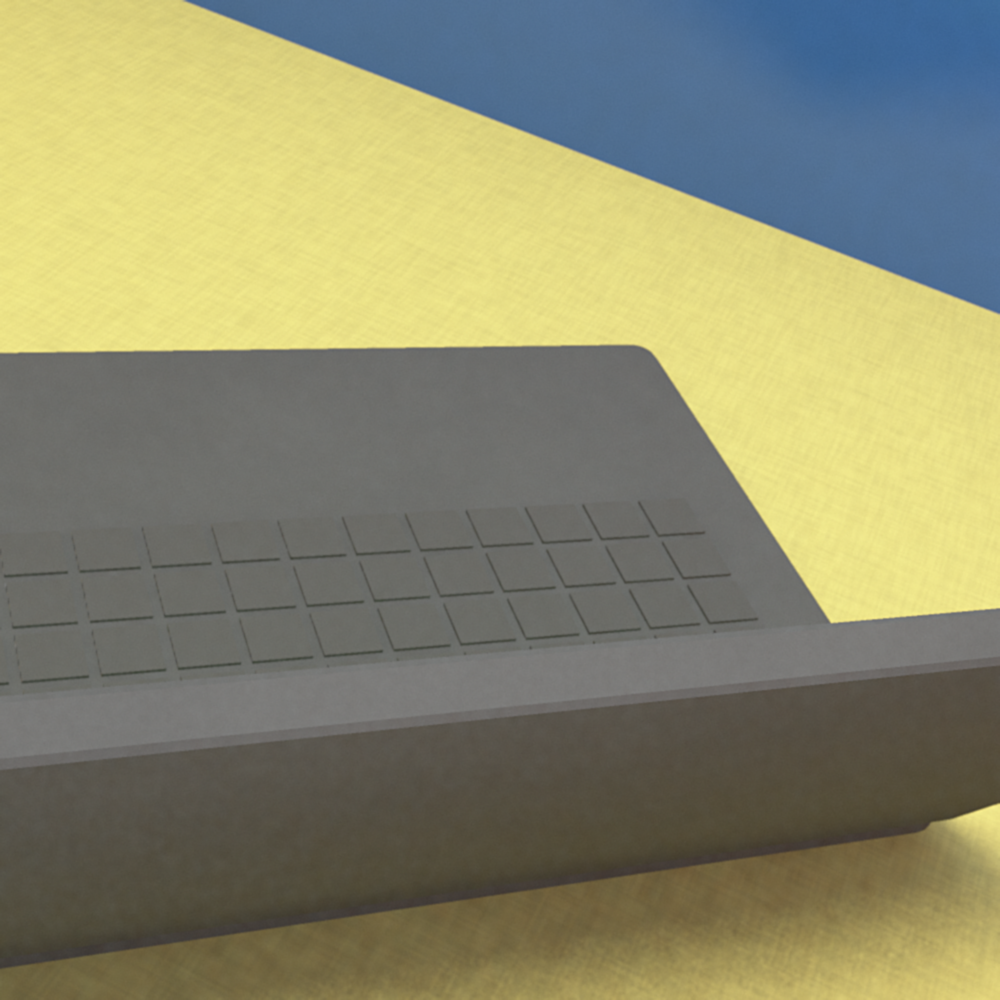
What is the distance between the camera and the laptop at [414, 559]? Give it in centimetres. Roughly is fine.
roughly 47 centimetres
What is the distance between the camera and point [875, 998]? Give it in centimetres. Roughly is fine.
roughly 40 centimetres
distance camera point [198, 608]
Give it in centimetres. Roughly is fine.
roughly 43 centimetres
